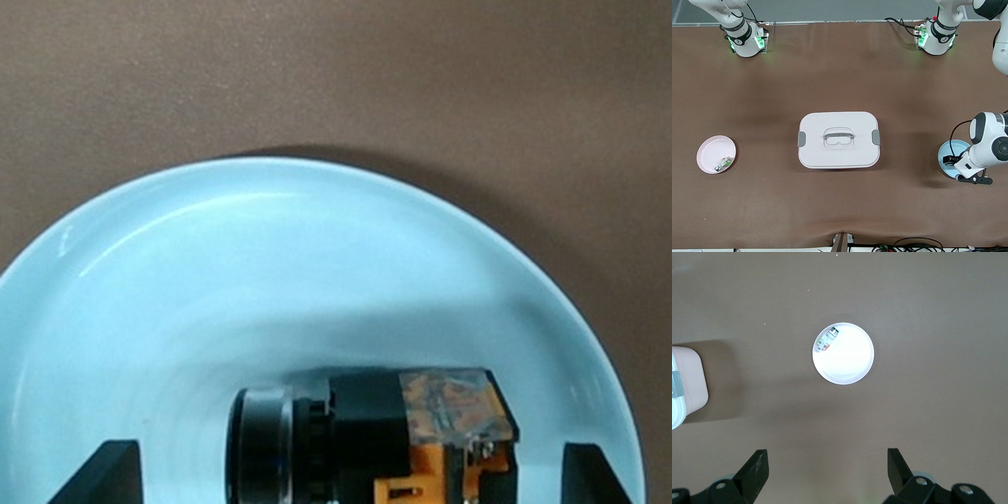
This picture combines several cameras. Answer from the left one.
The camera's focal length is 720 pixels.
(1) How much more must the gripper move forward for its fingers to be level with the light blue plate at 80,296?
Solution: 27 mm
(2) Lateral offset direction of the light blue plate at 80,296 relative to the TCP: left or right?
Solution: left
